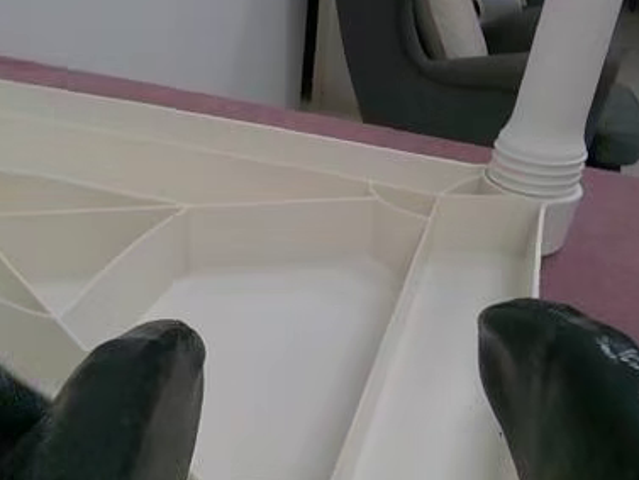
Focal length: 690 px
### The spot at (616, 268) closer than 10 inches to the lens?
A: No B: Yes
A: No

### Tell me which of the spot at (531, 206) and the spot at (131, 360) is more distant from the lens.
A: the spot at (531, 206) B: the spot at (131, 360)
A: the spot at (531, 206)

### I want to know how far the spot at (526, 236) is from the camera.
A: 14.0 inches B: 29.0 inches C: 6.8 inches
A: 14.0 inches

